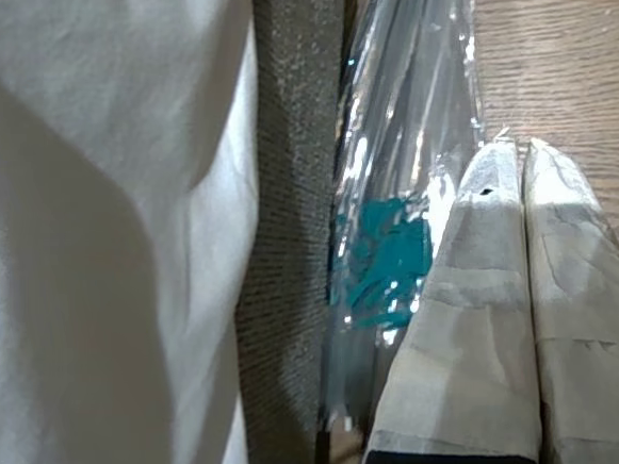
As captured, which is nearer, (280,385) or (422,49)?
(280,385)

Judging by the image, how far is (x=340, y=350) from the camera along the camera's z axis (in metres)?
0.513

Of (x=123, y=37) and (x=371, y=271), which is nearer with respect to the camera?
(x=123, y=37)

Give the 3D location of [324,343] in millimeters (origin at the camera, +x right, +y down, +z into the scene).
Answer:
(13, 81, 517)

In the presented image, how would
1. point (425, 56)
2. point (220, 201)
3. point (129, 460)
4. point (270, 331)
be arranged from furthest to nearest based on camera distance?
point (425, 56)
point (270, 331)
point (220, 201)
point (129, 460)

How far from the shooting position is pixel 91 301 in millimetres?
192

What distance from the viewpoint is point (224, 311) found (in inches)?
10.21

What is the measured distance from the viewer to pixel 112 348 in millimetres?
201

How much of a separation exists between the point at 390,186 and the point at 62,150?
1.182 ft

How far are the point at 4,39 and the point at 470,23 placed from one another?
483 millimetres

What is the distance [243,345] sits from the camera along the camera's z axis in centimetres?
31.9

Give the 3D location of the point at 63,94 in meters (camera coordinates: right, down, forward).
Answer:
(-0.061, -0.035, 0.189)

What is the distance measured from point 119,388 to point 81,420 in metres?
0.023

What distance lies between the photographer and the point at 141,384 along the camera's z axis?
21.5 centimetres

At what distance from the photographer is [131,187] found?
0.714 ft

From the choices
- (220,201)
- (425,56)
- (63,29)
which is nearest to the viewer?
(63,29)

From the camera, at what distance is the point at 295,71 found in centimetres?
37.0

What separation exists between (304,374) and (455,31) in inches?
12.63

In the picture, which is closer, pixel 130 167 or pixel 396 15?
pixel 130 167

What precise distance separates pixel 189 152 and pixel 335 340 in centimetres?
30.0

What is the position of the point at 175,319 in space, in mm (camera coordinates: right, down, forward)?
(-41, 28, 236)

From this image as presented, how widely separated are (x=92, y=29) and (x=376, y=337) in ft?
1.157

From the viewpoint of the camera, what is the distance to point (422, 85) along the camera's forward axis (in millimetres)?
570
